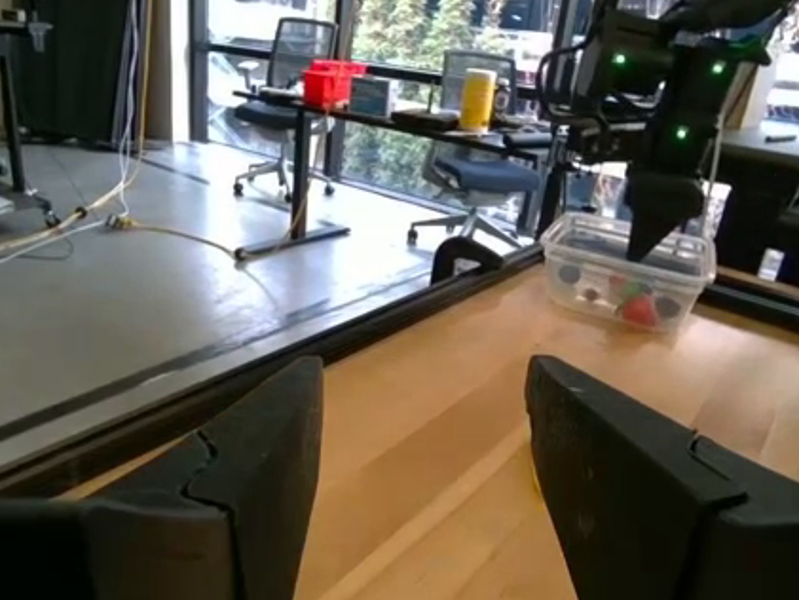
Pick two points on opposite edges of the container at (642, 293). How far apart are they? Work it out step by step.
True size ≈ 14.6 cm
Edge pixels: (547, 257), (703, 289)
Size in pixels = √((703 − 547)² + (289 − 257)²) = 159 px
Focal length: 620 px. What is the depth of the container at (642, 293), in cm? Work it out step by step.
Depth = focal length × true size / size in pixels = 620 × 14.6 / 159 = 56.9 cm
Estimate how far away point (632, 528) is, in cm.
7.0
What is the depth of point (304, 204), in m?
3.331
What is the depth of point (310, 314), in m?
2.549
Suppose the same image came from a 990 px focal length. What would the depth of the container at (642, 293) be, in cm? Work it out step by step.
Depth = focal length × true size / size in pixels = 990 × 14.6 / 159 = 90.9 cm
